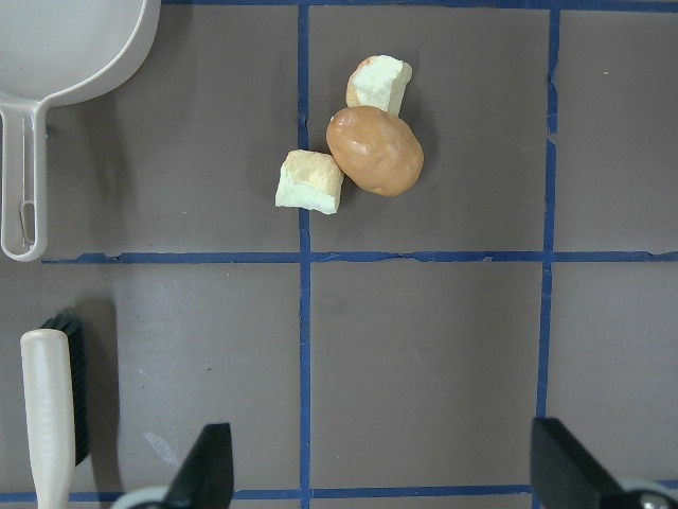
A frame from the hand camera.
Figure out the three-component gripper-frame offset to the handle at (24, 147). I need it in metres. Tell me briefly.
Move the gripper 0.272 m left, 0.118 m up and 0.256 m forward.
